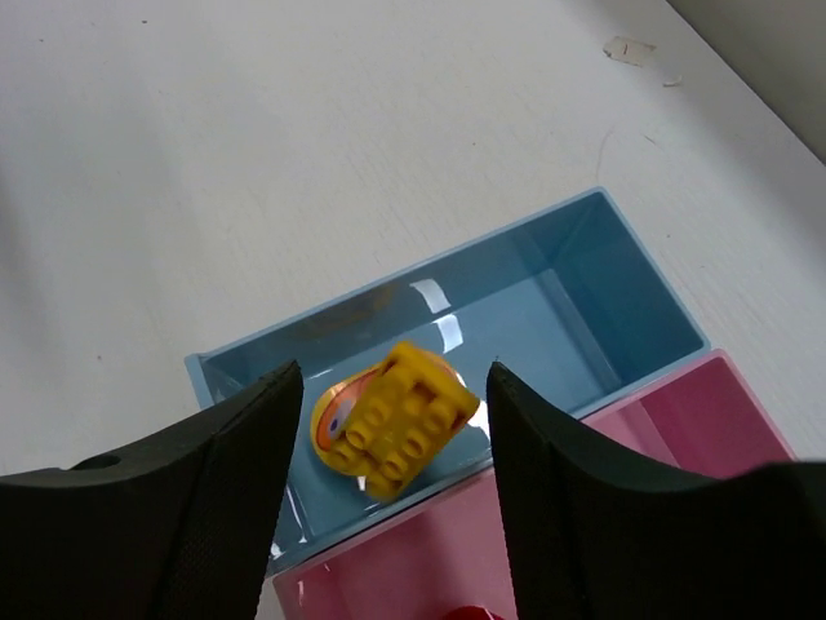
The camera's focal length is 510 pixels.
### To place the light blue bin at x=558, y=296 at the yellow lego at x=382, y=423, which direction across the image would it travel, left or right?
Left

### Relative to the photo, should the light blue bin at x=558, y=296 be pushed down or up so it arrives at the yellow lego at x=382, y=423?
Down

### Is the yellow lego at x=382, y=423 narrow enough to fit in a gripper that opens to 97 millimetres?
Yes

